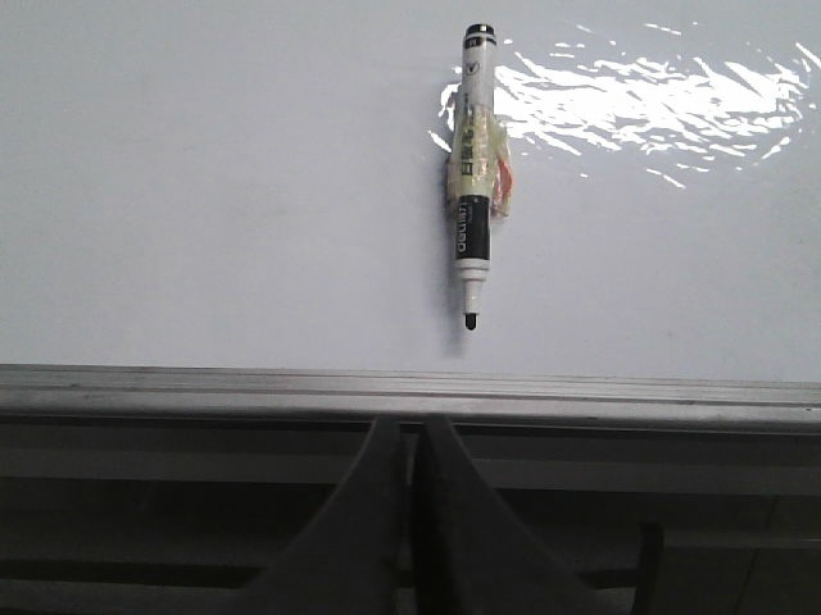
From the fingertips, how far forward (along the gripper axis) is the whiteboard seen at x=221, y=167?
About 203 mm.
Is the whiteboard on the left or right of the gripper as seen in the photo?
Left.
Homework: given the wrist camera view, must the robot's hand move up or down to point directly at the whiteboard?
Up.
